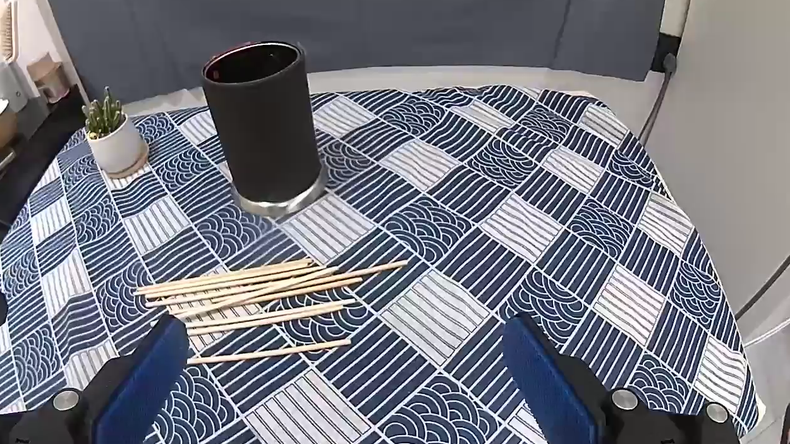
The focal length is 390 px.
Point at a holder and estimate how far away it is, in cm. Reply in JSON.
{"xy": [265, 131], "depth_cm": 36.5}
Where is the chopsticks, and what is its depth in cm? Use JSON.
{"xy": [259, 300], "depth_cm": 35.6}
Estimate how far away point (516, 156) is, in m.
0.466
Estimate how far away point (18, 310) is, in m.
0.356
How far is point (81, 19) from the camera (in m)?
0.544
